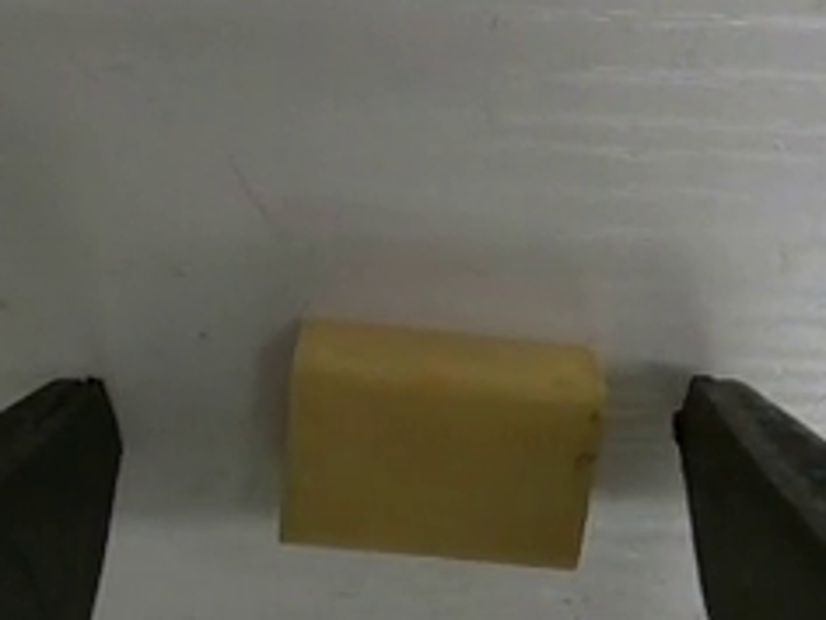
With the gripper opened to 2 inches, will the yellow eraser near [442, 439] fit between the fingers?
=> Yes
